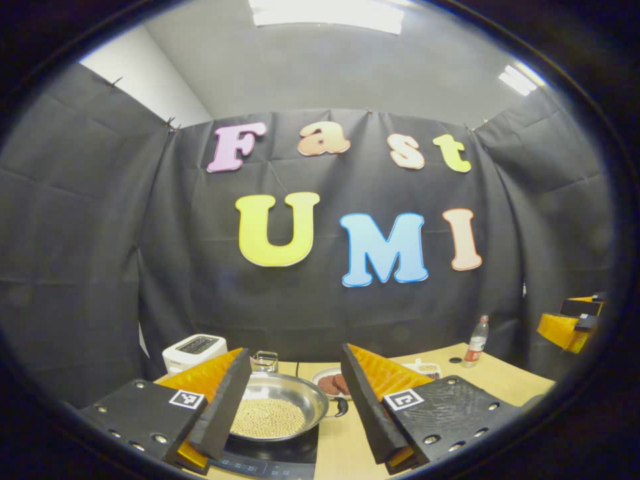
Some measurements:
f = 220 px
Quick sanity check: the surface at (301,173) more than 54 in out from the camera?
No.
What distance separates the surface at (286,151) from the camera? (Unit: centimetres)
94.0
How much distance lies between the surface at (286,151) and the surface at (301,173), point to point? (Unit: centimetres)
16.5
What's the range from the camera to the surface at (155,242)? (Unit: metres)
0.782
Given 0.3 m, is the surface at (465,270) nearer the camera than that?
No.
